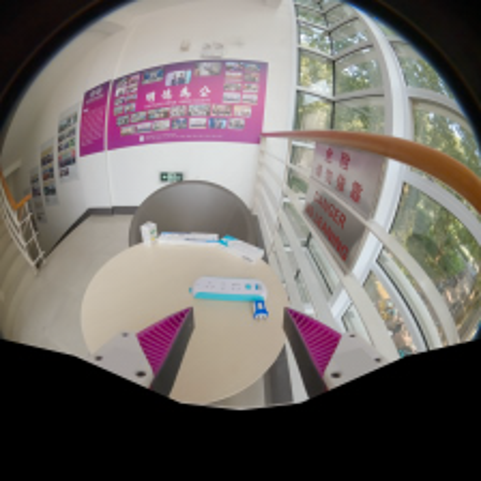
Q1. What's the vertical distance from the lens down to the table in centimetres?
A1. about 38.1 cm

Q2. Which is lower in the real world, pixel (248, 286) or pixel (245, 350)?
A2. pixel (245, 350)

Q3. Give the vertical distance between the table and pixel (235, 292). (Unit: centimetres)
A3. about 3.0 cm

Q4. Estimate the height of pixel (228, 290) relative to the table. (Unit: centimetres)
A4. about 2.9 cm

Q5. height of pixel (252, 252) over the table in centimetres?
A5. about 2.1 cm

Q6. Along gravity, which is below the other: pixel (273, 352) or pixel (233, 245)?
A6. pixel (273, 352)

